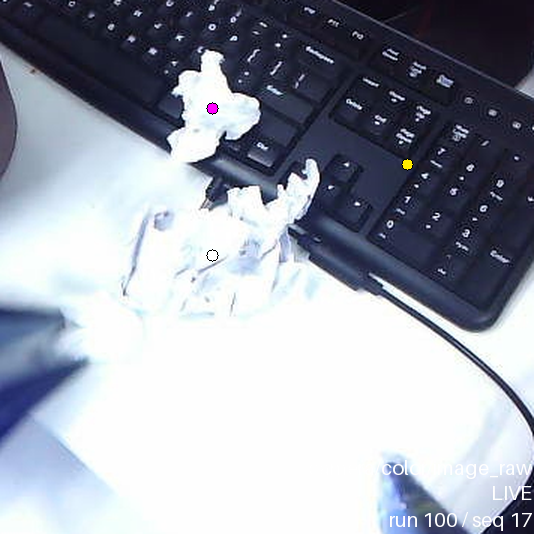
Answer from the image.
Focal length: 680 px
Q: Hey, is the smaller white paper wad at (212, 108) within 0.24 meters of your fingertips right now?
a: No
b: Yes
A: a: No
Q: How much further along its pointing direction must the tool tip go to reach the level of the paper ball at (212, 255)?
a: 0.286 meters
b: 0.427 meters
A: a: 0.286 meters
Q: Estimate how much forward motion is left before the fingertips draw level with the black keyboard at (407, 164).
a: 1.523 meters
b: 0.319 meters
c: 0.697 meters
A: b: 0.319 meters
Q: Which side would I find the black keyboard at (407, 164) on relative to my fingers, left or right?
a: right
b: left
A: a: right
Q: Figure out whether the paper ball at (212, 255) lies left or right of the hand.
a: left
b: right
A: b: right
